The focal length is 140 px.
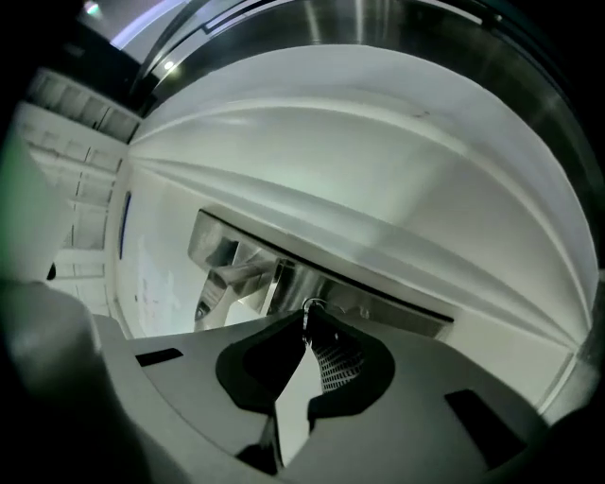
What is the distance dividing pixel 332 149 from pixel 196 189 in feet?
0.520

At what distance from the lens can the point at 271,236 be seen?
0.479 ft

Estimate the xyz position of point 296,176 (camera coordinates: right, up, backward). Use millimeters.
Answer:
(-7, 49, -102)

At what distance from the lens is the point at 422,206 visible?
0.080 meters

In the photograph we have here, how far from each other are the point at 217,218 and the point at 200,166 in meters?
0.067

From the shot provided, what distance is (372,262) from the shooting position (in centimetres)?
9.3

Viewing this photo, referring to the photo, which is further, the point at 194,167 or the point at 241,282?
the point at 194,167

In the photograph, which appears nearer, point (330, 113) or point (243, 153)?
point (330, 113)

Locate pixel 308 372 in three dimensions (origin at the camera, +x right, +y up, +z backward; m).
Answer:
(0.004, -0.155, -0.132)

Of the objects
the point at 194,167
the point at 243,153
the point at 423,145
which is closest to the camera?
the point at 423,145

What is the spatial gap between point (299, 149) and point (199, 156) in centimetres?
13.1

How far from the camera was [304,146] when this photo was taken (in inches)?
3.78

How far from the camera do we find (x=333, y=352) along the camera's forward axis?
79mm

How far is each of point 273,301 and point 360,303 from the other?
8.2 cm

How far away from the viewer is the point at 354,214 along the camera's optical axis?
0.094m

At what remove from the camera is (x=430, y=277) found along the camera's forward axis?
81 mm

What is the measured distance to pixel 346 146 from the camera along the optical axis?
0.088m

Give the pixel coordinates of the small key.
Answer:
[308,306]
